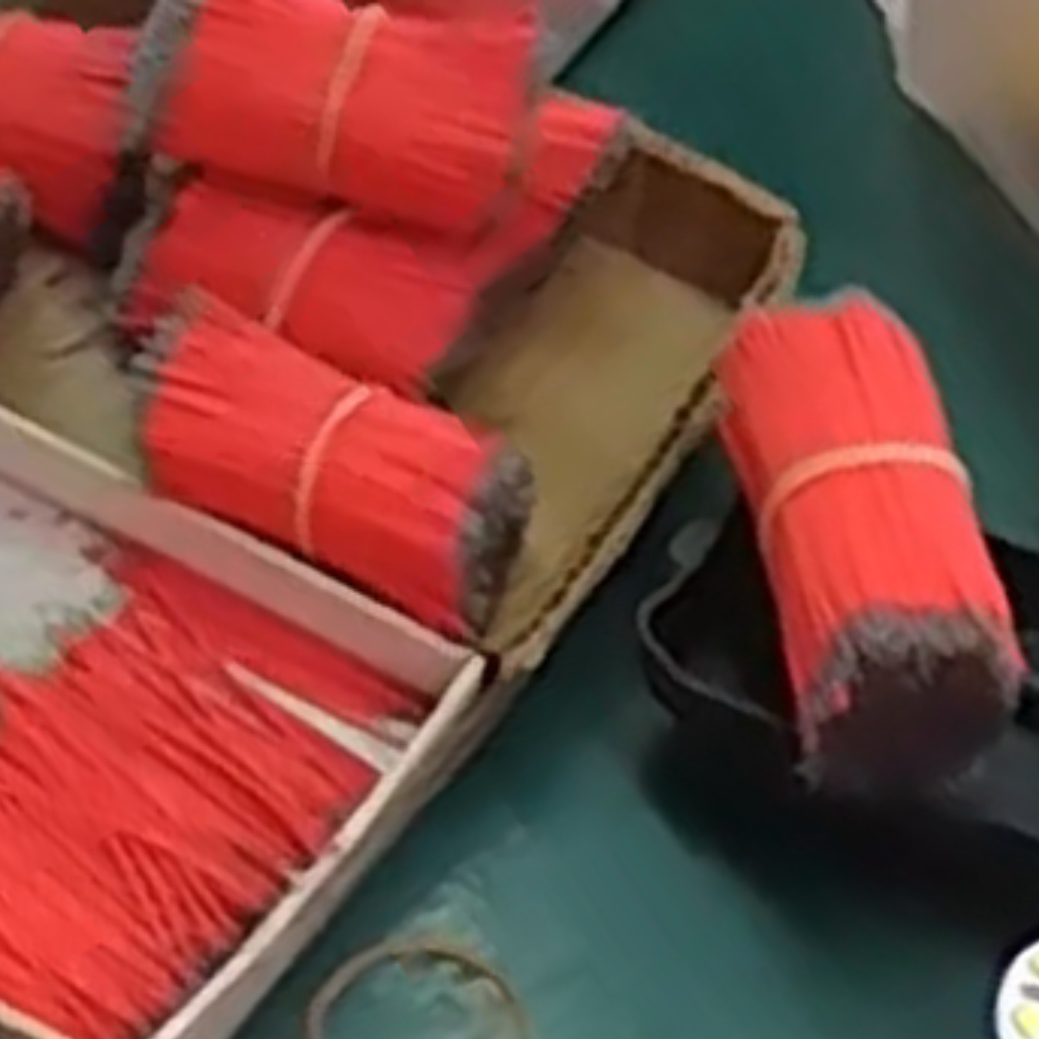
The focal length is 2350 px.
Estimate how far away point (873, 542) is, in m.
0.336
